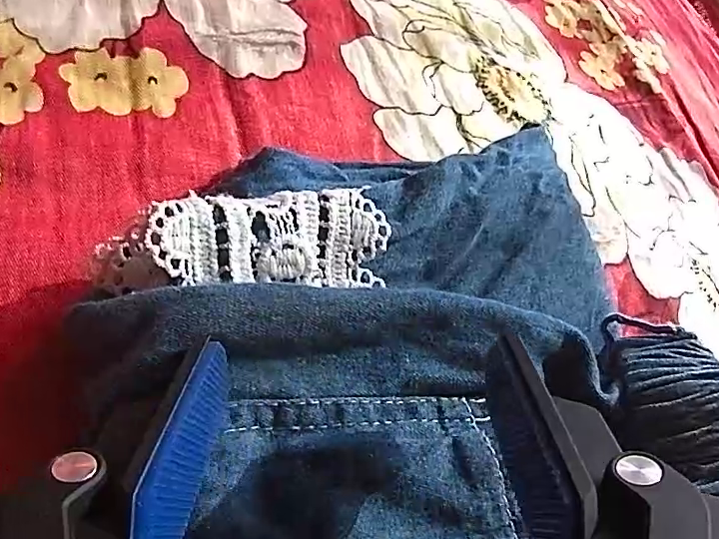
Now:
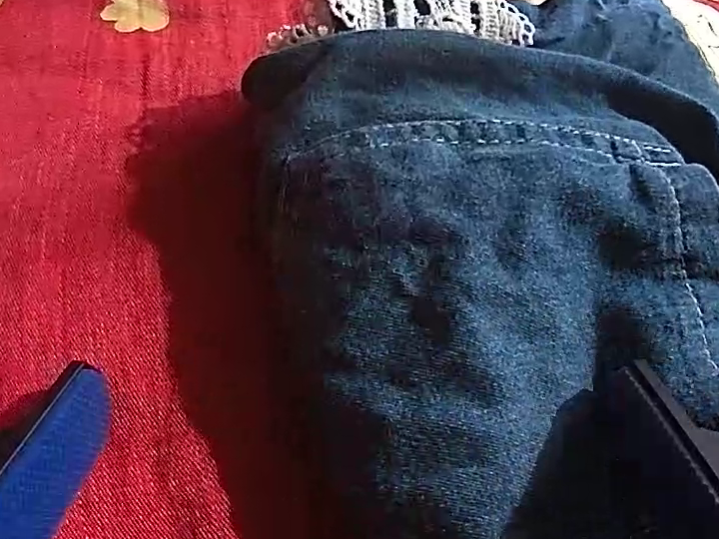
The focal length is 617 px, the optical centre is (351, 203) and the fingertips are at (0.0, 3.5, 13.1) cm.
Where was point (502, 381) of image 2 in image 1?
out of view
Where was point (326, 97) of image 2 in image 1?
[143, 380]
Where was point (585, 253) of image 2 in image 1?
[406, 533]
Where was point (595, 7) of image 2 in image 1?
[468, 180]
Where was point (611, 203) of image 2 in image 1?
[428, 486]
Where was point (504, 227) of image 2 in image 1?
[316, 527]
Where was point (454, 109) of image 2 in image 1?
[276, 381]
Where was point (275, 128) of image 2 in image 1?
[96, 403]
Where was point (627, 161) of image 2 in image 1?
[454, 429]
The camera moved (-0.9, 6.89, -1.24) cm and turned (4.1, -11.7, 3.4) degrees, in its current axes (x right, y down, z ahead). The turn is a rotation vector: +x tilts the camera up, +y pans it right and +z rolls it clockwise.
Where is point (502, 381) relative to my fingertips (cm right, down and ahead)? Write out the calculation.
Same point in image 1: out of view, so can't triangulate
Depth by eye ≈ 10.0 cm
Right of the camera ≈ 2.6 cm
Down from the camera ≈ 3.1 cm
Offset = (right, down, depth) - fingertips = (2.6, 3.1, 10.0) - (0.0, 3.5, 13.1) = (2.6, -0.4, -3.1) cm
Would closing now pinch that exact spot? maybe
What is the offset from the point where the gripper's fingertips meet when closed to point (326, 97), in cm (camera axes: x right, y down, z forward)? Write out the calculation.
Same point in image 1: (143, 380)
Lens distortion: significant, but it mostly cancels in the depth
Corrected for the turn = (143, 380) rotated by (-4.1, 11.7, -3.4) degrees = (285, 428)
Shift in y = 428 - 97 = 331 px
Pixels from centre = 428 - 203 = 225 px
Depth = (focal length · move down - pixels from centre · move ahead) / shift = (617 · 6.89 - 225 · (-1.24)) / 331 = (4251.13 - (-279)) / 331 = 4530.13 / 331 = 13.7 cm
Right of the camera = (x - centre x) · depth / focal length = (326 - 351) · 13.7 / 617 = -0.6 cm
Down from the camera = (y - centre y) · depth / focal length = (97 - 203) · 13.7 / 617 = -2.4 cm
Offset = (right, down, depth) - fingertips = (-0.6, -2.4, 13.7) - (0.0, 3.5, 13.1) = (-0.6, -5.9, 0.6) cm
Would closing now pinch that exact spot? no
